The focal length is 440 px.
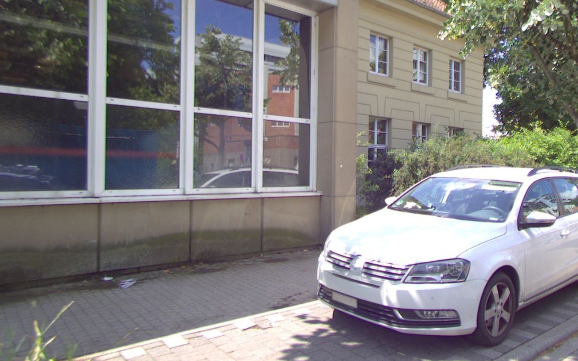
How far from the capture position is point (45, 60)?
2062 cm

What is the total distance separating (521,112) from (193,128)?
2915 centimetres

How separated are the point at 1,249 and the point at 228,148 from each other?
371 cm

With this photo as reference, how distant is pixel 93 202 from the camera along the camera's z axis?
5.68m

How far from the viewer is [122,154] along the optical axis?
696 centimetres

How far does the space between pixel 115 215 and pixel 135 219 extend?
238mm

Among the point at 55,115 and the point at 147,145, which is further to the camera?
the point at 147,145

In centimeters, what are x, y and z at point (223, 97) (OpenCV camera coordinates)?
(-126, -156, 878)

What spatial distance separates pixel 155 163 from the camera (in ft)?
24.3

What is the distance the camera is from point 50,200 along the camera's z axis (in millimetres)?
5399

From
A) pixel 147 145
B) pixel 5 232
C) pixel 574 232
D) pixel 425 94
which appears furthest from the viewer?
pixel 425 94

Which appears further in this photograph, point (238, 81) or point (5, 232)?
point (238, 81)

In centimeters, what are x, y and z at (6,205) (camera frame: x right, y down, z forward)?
(-306, 26, 516)

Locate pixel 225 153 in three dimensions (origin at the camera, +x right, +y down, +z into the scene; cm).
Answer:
(-110, -46, 794)

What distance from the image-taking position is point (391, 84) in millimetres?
17051

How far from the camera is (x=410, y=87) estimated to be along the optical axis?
17.6 meters

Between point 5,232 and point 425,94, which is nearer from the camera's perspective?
point 5,232

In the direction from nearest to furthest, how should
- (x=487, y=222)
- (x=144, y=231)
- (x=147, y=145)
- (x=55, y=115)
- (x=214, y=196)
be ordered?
(x=487, y=222) < (x=55, y=115) < (x=144, y=231) < (x=214, y=196) < (x=147, y=145)

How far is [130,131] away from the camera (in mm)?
6091

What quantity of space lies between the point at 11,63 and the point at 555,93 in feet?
71.9

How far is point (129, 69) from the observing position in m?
17.3

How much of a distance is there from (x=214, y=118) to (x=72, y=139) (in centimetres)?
220

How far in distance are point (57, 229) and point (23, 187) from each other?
579 millimetres
